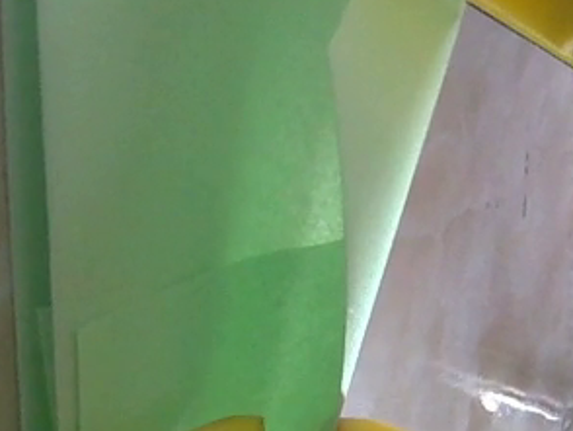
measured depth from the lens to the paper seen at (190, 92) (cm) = 9.8
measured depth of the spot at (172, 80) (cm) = 9.6
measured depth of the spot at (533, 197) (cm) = 24.1
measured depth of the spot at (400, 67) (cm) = 13.9
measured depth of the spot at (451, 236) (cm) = 19.0
